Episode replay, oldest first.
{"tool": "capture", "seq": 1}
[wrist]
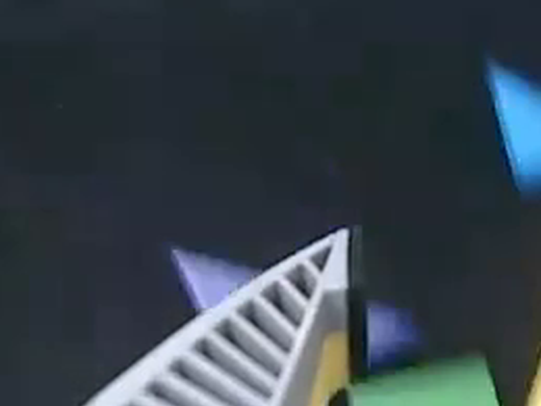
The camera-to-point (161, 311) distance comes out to 27.1 cm.
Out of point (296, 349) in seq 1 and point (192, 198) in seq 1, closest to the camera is point (296, 349) in seq 1.
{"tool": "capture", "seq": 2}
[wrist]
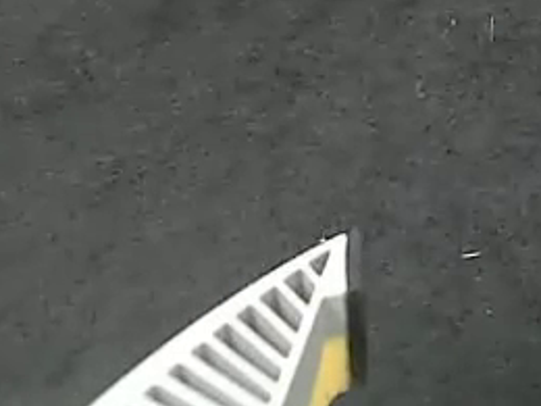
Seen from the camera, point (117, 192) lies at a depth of 18.5 cm.
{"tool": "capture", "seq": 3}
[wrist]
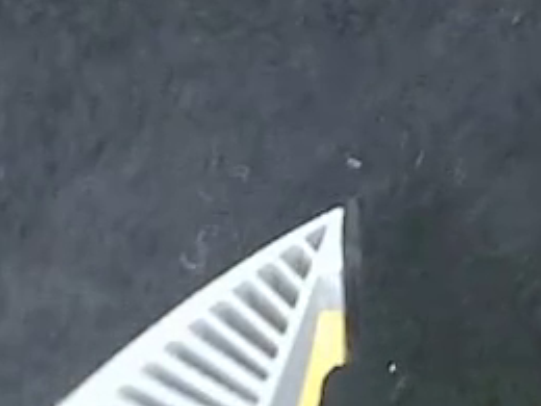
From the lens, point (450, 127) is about 14.8 cm away.
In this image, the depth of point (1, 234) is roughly 14.6 cm.
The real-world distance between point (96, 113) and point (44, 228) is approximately 1.8 cm.
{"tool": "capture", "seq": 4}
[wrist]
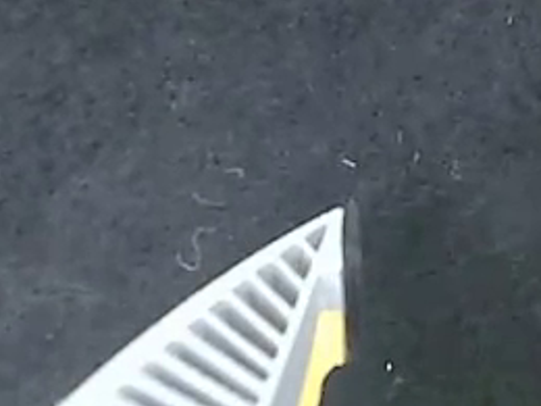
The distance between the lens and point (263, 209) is 14.8 cm.
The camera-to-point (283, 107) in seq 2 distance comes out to 18.7 cm.
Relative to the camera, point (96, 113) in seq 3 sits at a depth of 14.4 cm.
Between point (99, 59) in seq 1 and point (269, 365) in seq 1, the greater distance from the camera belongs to point (99, 59) in seq 1.
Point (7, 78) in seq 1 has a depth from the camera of 32.4 cm.
